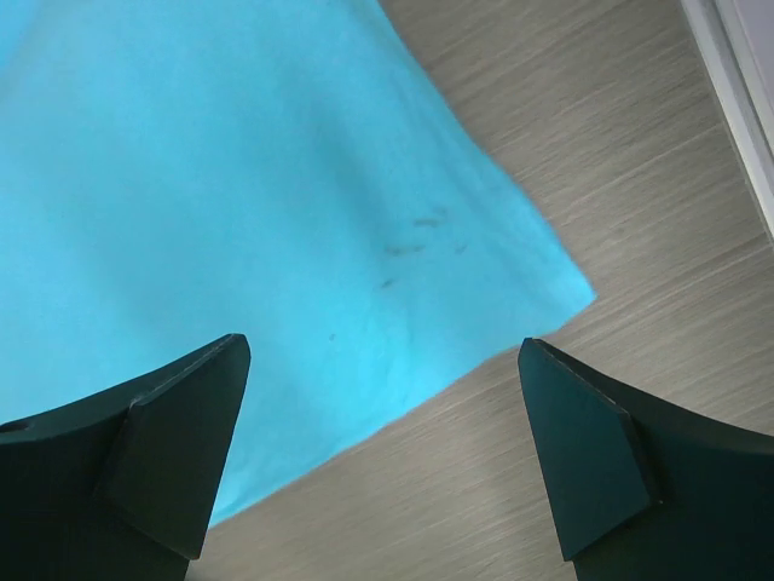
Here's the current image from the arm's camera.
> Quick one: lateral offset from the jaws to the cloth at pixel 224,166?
left by 10.9 centimeters
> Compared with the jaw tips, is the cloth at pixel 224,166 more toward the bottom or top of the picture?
top
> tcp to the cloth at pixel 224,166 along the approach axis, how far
about 18.4 centimeters
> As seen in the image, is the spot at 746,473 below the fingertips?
yes
